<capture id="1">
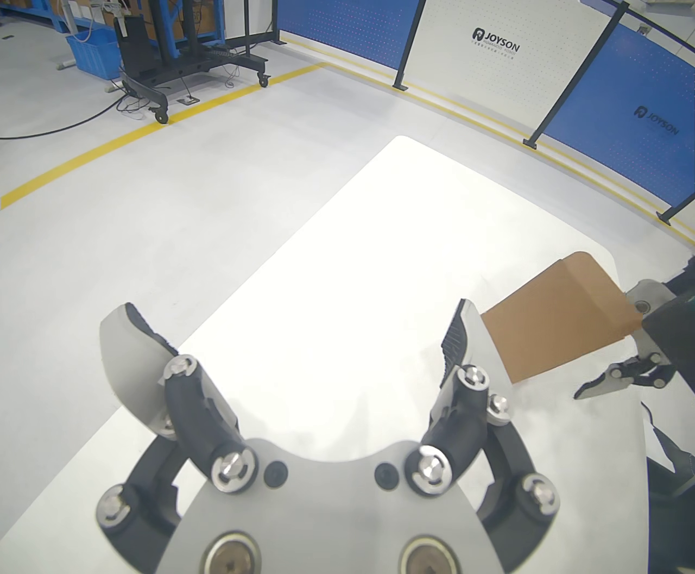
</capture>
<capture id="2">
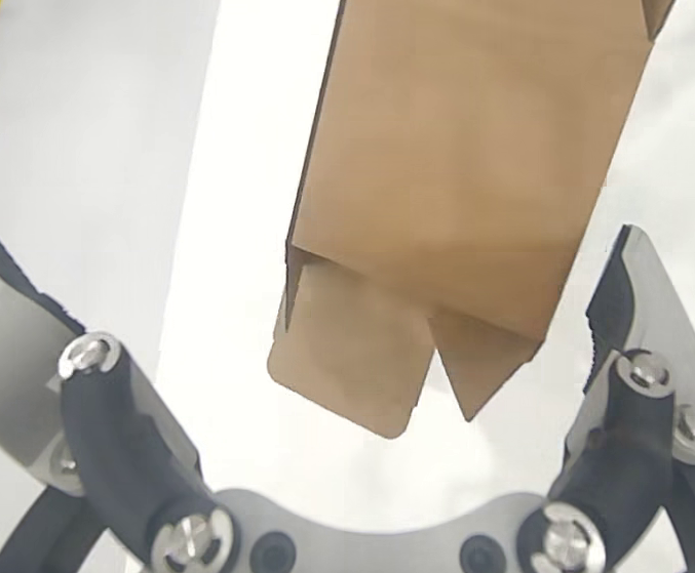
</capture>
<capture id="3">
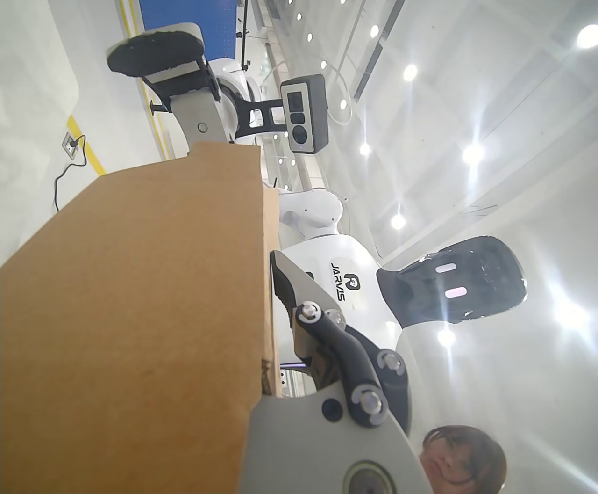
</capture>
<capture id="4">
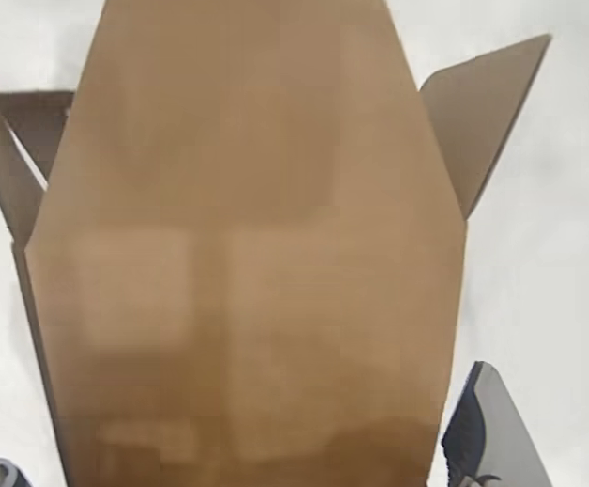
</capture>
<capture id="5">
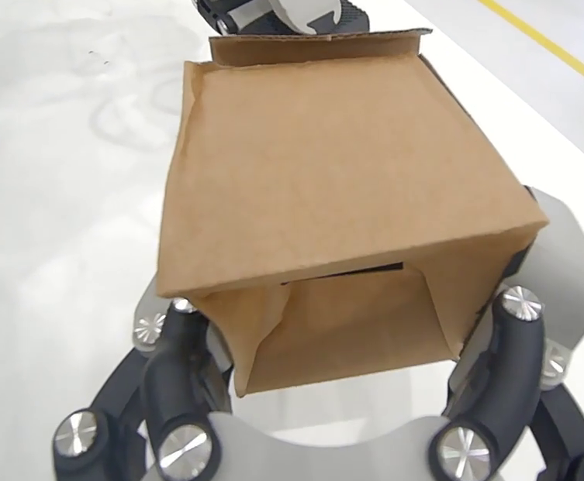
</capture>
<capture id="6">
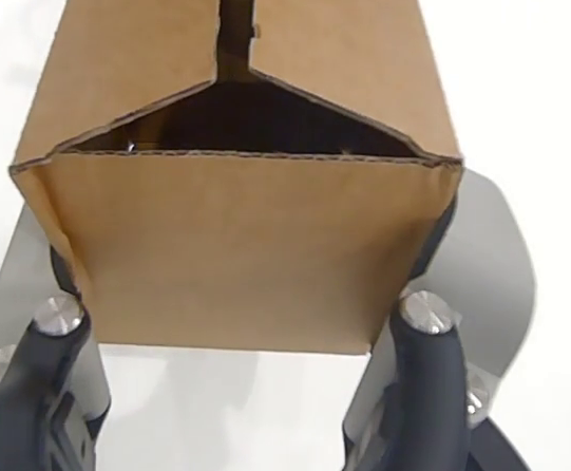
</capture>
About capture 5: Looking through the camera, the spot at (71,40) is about 1.2 feet away.
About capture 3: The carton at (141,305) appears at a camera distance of 0.2 feet.
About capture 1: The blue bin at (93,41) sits 5.4 feet from the camera.
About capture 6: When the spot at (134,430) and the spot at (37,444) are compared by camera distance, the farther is the spot at (134,430).
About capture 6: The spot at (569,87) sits 1.1 feet from the camera.
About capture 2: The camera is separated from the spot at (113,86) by 4.4 feet.
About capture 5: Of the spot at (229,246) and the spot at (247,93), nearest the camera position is the spot at (229,246).
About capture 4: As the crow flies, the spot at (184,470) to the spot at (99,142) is 0.2 feet.
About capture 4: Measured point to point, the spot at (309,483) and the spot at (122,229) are 0.2 feet apart.
